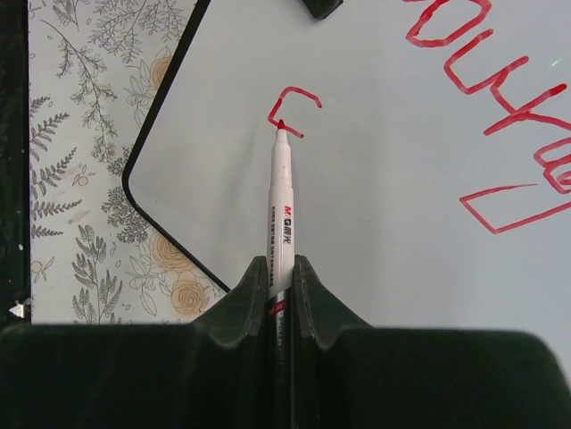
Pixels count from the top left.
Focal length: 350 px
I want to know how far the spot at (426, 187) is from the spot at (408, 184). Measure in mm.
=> 8 mm
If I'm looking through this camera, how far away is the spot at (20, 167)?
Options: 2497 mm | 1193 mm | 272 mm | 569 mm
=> 272 mm
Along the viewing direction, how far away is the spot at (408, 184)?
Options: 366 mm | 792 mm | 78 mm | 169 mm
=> 169 mm
